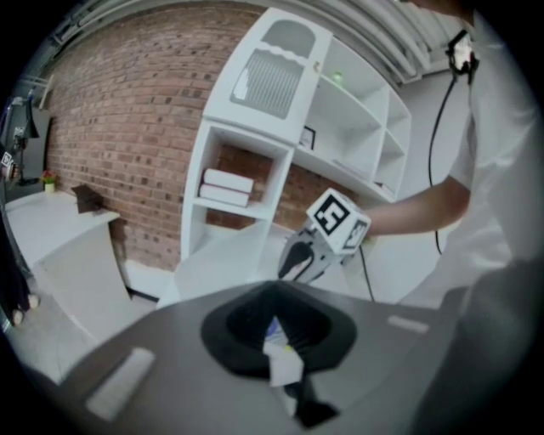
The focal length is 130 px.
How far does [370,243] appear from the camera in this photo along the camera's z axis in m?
0.703

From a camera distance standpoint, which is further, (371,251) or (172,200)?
(371,251)

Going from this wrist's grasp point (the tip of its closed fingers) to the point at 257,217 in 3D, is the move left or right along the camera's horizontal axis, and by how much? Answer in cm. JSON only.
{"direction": "left", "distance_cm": 6.1}

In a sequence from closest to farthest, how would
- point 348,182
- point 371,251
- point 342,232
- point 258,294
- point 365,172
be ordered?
1. point 258,294
2. point 342,232
3. point 365,172
4. point 348,182
5. point 371,251

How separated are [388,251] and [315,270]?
84.4 cm

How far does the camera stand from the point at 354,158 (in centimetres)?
60.1

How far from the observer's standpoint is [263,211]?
0.477m

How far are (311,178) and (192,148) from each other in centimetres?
70.5

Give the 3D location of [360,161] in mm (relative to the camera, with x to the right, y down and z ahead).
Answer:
(456, -296, 559)

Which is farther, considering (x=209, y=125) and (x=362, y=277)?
(x=362, y=277)

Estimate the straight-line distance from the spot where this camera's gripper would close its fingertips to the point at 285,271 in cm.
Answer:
15.3

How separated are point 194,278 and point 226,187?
1.038 ft

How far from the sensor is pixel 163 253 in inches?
27.21

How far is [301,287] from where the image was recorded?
9.2cm

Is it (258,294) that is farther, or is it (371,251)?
(371,251)

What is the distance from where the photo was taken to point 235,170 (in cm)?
64.5

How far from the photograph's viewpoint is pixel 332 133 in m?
0.627

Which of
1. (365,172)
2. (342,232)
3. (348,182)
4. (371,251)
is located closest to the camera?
(342,232)

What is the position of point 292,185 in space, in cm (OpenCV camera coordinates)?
(11.7, -19.2, 74.5)

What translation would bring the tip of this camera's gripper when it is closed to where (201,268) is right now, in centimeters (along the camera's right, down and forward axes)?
(-13.1, 3.4, 8.6)

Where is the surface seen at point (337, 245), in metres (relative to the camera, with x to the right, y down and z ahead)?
(0.091, 0.039, 0.170)

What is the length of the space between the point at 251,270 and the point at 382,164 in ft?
3.359

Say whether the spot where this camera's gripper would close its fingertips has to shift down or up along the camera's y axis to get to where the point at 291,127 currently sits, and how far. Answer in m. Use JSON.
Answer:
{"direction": "up", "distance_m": 0.335}

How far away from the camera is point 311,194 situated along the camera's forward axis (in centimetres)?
79.2

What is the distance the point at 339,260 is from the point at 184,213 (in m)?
0.449

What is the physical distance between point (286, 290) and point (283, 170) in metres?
0.376

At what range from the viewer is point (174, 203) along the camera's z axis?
0.627 meters
